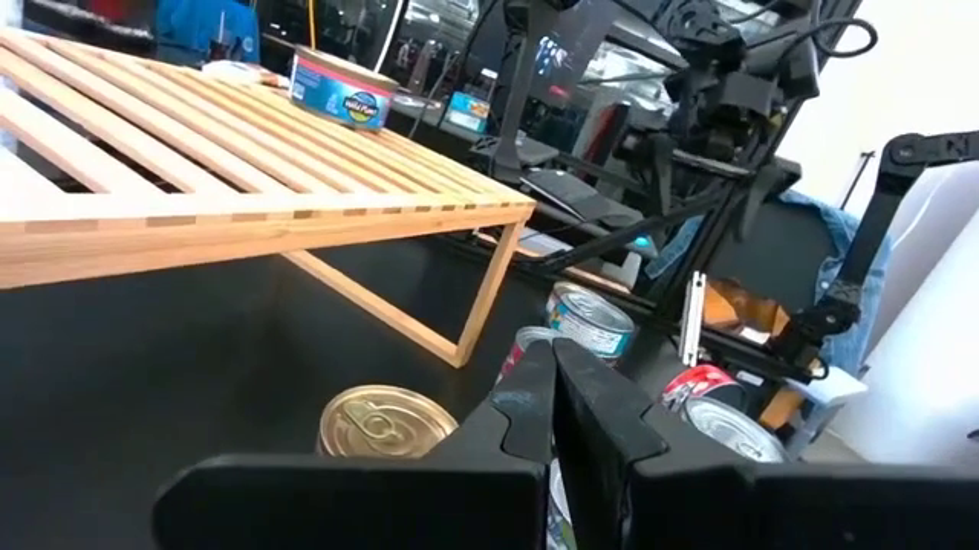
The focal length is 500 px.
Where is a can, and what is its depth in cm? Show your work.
Position in the image: (341, 90)
Edge pixels: (293, 73), (389, 109)
Apparent size = √((389 − 293)² + (109 − 73)²) = 103 px
Real size ≈ 6.5 cm
Distance = focal length × real size / apparent size = 500 × 6.5 / 103 = 31.6 cm
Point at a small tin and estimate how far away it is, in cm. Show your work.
Position in the image: (586, 320)
Edge pixels: (555, 299), (628, 344)
Apparent size = √((628 − 555)² + (344 − 299)²) = 86 px
Real size ≈ 8.6 cm
Distance = focal length × real size / apparent size = 500 × 8.6 / 86 = 50.0 cm
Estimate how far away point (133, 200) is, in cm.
11.0
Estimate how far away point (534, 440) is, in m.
0.063
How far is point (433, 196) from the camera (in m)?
0.261
